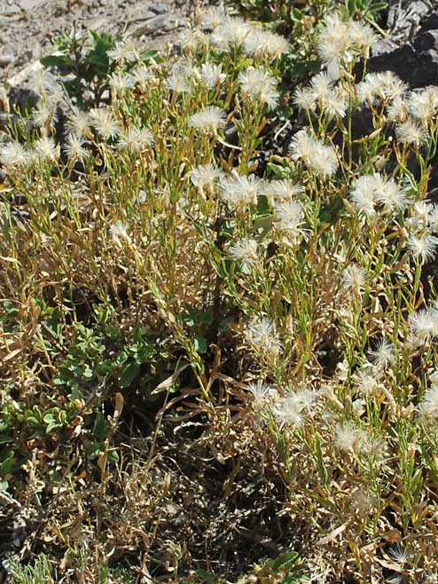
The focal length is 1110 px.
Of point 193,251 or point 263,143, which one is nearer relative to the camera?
point 193,251

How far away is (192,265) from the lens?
12.5ft

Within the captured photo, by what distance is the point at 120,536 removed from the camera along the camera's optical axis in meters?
3.41

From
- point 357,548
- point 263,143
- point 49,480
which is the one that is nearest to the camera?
point 357,548

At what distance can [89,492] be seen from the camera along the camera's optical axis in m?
3.61

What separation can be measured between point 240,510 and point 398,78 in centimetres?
180

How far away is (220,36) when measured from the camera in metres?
4.16

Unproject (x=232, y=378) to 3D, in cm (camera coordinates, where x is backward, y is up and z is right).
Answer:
(-368, -29, 5)

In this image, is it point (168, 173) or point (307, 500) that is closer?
point (307, 500)

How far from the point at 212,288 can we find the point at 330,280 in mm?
427

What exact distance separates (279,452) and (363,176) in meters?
1.04

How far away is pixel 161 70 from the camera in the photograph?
170 inches

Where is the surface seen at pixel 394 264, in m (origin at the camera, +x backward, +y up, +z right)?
(-3.59, 0.09, 0.57)

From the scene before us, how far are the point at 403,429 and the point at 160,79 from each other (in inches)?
75.8

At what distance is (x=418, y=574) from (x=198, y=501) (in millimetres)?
792

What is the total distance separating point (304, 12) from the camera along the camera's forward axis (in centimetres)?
503

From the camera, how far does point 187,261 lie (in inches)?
151

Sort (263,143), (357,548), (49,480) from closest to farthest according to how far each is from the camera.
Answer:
(357,548) < (49,480) < (263,143)

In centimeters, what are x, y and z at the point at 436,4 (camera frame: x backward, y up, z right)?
(-519, 132, 100)

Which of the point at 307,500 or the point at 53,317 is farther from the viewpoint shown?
the point at 53,317

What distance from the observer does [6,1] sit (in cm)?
624

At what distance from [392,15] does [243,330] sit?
2.30 meters

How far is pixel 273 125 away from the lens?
4715 mm
